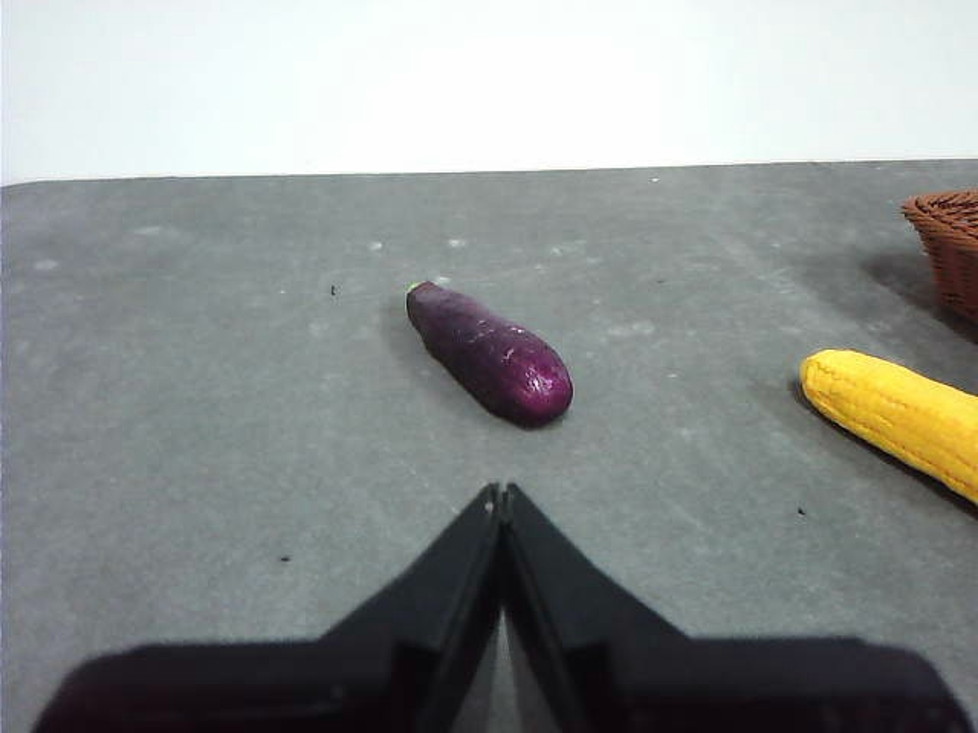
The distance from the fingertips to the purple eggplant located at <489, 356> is 0.22 m.
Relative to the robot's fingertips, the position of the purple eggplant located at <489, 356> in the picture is higher.
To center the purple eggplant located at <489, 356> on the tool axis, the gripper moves 0.01 m left and 0.04 m down.
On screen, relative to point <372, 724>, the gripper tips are higher.
